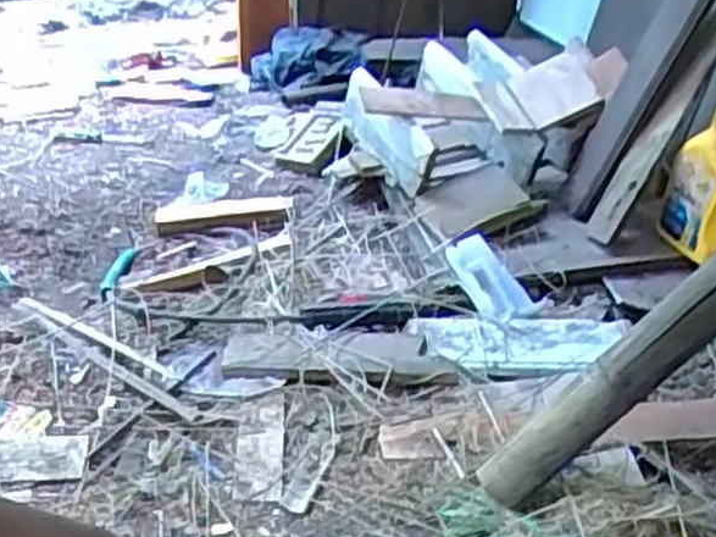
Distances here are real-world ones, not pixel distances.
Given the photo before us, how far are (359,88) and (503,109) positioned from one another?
8.89 inches

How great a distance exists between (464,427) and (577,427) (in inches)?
6.29

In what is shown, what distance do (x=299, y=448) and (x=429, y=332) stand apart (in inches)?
9.55

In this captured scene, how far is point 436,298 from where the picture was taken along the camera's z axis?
1229 mm

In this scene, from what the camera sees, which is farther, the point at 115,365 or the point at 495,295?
the point at 495,295

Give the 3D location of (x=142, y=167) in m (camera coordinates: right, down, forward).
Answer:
(-0.362, -0.166, 1.555)

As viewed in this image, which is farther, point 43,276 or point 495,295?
point 43,276

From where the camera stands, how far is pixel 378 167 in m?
1.44

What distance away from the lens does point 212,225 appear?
1.43 meters

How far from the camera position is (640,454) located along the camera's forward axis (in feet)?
3.09

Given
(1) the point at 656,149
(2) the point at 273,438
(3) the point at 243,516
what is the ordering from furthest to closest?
(1) the point at 656,149
(2) the point at 273,438
(3) the point at 243,516

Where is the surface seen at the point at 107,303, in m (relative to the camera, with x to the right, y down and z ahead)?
(-0.334, 0.047, 1.220)

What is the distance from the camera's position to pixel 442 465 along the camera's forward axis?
3.165ft

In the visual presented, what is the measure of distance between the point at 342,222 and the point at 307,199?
0.255ft

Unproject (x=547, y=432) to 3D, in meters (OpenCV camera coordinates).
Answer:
(0.181, 0.158, 0.876)

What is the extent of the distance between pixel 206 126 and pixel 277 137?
136mm

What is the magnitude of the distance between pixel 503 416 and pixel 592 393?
18.9cm

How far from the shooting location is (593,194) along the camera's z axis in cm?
136.3

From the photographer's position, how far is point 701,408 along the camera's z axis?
1036 millimetres

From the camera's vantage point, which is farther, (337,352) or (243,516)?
(337,352)

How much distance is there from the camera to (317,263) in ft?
4.46

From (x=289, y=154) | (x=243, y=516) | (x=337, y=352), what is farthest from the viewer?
(x=289, y=154)

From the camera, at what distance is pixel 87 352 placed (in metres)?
1.13
